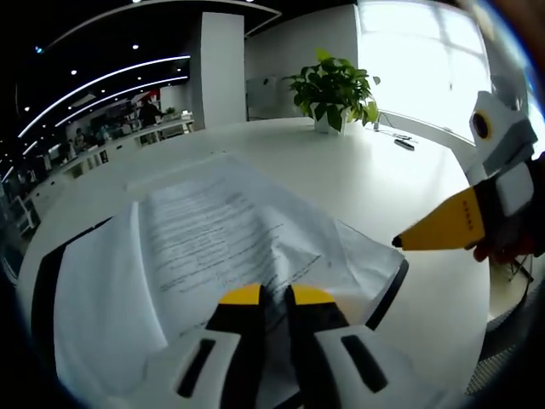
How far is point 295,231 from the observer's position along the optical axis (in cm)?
17.1

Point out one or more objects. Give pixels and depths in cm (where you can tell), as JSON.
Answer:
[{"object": "potted plant", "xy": [334, 89]}, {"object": "printed page", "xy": [222, 222], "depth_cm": 18.5}]

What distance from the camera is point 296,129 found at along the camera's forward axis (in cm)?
74.7

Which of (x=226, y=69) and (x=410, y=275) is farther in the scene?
(x=226, y=69)

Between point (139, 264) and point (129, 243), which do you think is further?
point (129, 243)

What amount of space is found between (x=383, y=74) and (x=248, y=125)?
1.93 metres

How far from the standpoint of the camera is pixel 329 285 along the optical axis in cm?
11.7

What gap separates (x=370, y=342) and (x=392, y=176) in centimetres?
35.3

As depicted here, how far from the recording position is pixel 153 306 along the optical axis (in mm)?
97

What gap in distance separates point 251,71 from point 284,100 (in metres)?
1.17

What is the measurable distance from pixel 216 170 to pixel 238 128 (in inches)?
22.89

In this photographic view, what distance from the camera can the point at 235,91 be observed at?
242.6 cm

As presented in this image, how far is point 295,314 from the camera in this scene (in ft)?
0.24

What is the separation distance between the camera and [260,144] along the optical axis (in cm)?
50.7

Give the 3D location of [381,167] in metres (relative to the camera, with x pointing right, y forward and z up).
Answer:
(0.245, 0.354, 0.086)

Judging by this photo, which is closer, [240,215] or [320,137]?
[240,215]

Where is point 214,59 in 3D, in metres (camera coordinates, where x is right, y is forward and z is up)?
(-0.908, 1.900, 2.165)

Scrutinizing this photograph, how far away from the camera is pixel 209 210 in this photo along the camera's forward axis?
0.20 metres
